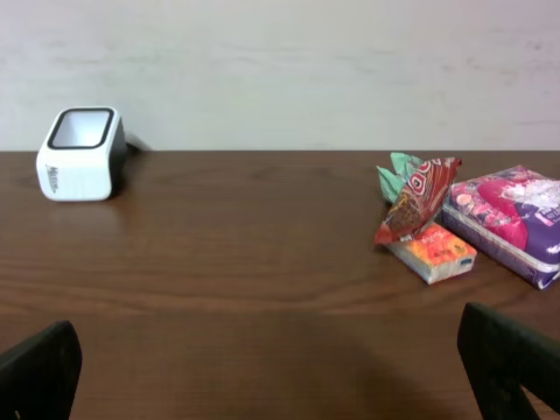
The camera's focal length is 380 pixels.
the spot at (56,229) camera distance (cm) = 41.3
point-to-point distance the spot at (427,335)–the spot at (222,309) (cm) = 16.9
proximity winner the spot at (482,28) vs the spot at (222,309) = spot at (222,309)
